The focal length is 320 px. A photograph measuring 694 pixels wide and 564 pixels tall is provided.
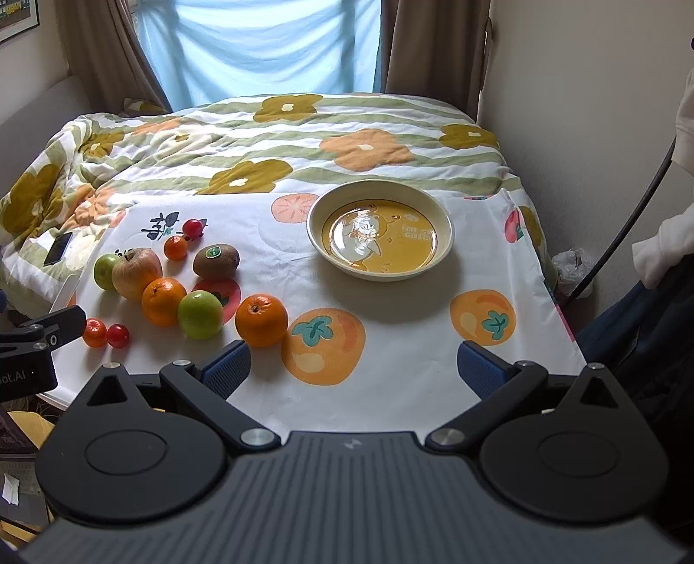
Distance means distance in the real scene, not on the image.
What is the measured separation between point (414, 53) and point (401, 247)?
1284 mm

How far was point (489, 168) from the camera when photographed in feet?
2.84

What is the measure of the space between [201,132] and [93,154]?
48.6cm

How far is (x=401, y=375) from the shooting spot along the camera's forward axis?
0.32 meters

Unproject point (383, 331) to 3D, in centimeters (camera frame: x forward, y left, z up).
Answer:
(35.4, -3.6, -7.0)

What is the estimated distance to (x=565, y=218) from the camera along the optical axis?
861mm

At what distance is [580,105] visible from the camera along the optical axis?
687mm

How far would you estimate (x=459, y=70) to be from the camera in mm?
1291

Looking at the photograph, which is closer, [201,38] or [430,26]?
[430,26]

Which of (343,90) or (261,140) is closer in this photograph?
(261,140)

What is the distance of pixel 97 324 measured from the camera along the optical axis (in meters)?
0.31

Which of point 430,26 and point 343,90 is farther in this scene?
point 343,90

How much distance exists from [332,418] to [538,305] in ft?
0.84

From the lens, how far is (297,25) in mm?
1248

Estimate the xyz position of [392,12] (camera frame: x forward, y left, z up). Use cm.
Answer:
(113.5, -19.1, 118.0)

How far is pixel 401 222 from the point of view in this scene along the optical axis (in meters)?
0.47

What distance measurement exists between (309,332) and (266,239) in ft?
0.54
